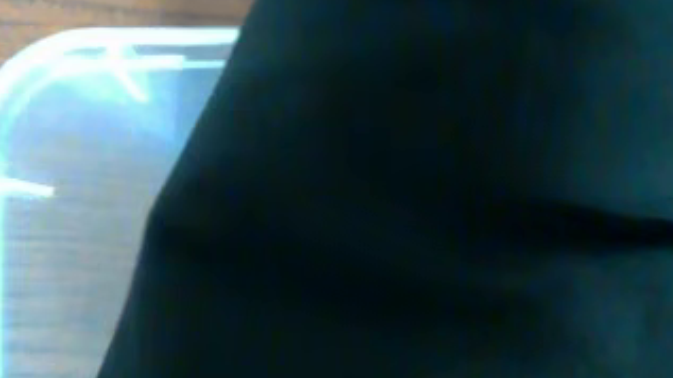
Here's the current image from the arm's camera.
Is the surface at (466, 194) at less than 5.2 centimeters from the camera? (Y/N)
N

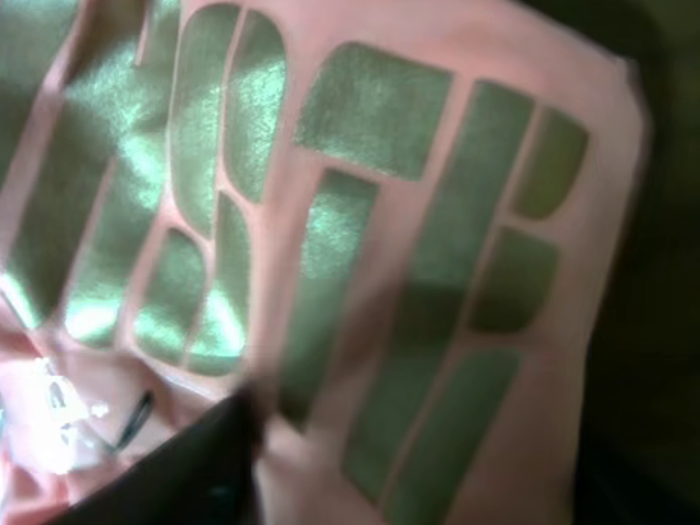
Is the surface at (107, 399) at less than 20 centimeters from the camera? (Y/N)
Y

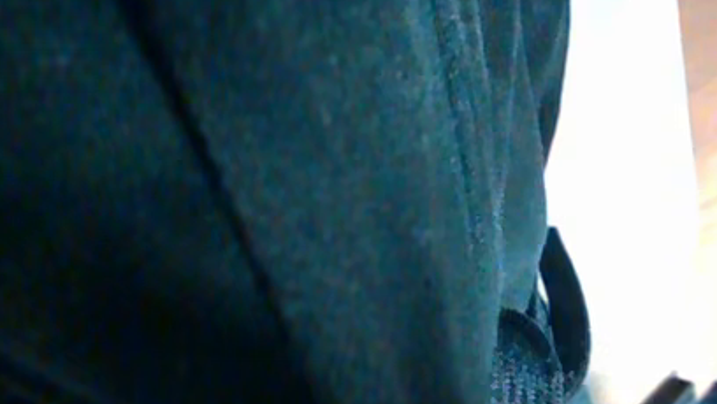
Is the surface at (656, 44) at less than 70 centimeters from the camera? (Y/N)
Y

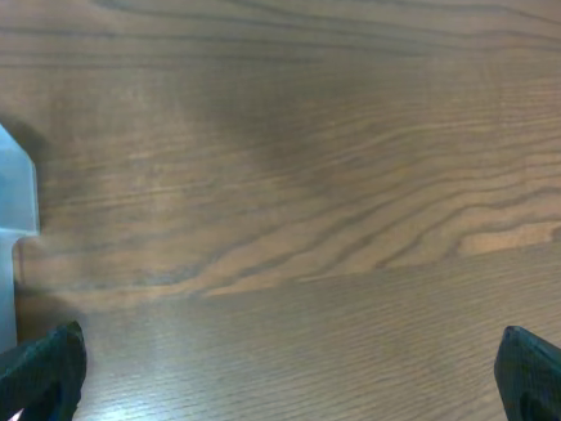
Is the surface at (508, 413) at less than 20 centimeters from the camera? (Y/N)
Y

